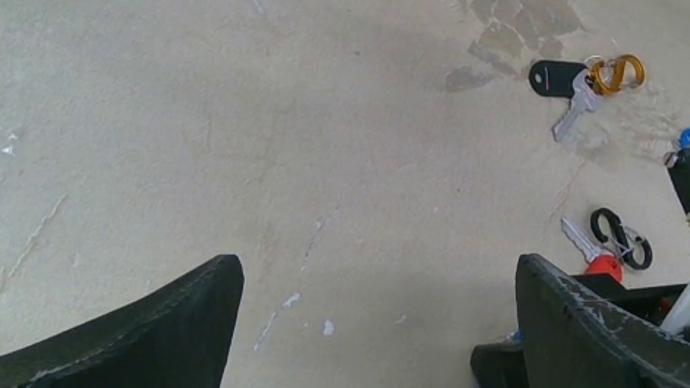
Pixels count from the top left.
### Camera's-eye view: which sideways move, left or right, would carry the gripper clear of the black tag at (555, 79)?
left

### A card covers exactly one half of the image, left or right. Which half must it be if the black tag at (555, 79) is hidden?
right

